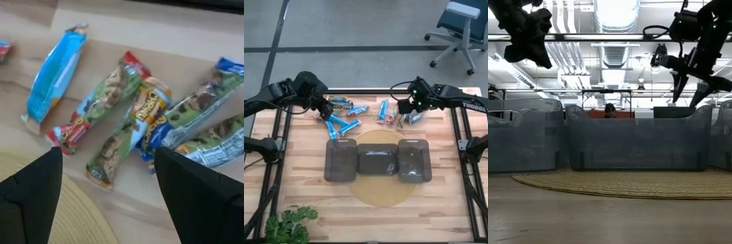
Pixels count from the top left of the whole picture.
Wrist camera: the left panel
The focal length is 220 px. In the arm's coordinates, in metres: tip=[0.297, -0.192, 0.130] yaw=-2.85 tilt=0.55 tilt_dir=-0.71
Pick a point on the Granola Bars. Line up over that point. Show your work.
Granola Bars: at (131, 125)
Where the gripper would land: (141, 150)
Offset right in the image ≈ -0.008 m
Offset up in the image ≈ 0.024 m
Image right, in the arm's axes = (cos(yaw), sin(yaw)) = (cos(-2.85), sin(-2.85)) = (-0.958, -0.287)
Image up, in the arm's axes = (-sin(yaw), cos(yaw)) = (0.287, -0.958)
Move = offset right × image right + offset up × image up = -0.008 × (-0.958, -0.287) + 0.024 × (0.287, -0.958) = (0.015, -0.021) m
Goal = tip + move = (0.297, -0.192) + (0.015, -0.021) = (0.312, -0.213) m
Distance to move = √(0.015² + (-0.021)²) = 0.026 m
Lined up before moving (within 0.02 m)? 0.026 ≥ 0.02, so no
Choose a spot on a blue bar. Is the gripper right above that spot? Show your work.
Blue bar: at (53, 71)
Where the gripper would land: (141, 150)
Offset right in the image ≈ -0.093 m
Offset up in the image ≈ 0.086 m
Image right, in the arm's axes = (cos(yaw), sin(yaw)) = (cos(-2.85), sin(-2.85)) = (-0.958, -0.287)
Image up, in the arm's axes = (-sin(yaw), cos(yaw)) = (0.287, -0.958)
Move = offset right × image right + offset up × image up = -0.093 × (-0.958, -0.287) + 0.086 × (0.287, -0.958) = (0.114, -0.056) m
Goal = tip + move = (0.297, -0.192) + (0.114, -0.056) = (0.411, -0.248) m
Distance to move = √(0.114² + (-0.056)²) = 0.127 m
Lined up (within 0.02 m)? 0.127 ≥ 0.02, so no
